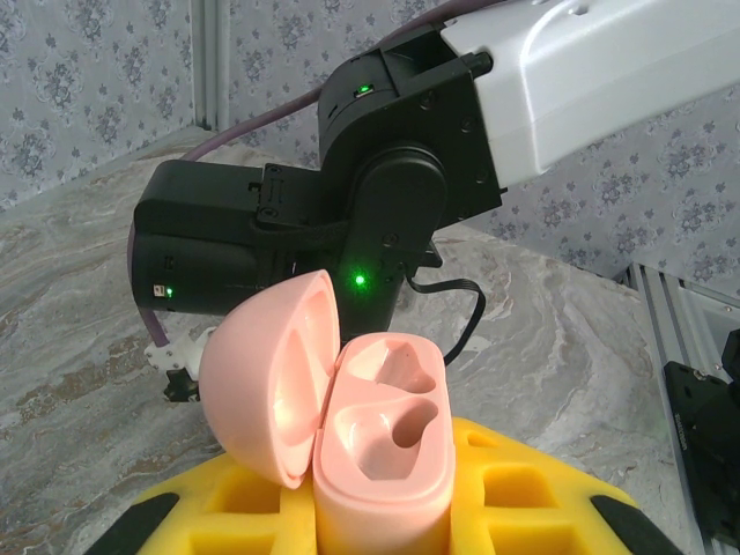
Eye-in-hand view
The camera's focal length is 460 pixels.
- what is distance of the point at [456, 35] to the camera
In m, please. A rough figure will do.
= 0.17
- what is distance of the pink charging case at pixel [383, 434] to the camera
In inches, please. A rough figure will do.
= 3
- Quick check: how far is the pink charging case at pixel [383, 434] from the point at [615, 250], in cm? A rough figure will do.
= 72
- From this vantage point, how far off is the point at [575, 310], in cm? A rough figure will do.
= 56
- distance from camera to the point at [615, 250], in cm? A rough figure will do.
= 69
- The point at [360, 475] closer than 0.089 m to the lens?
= Yep.
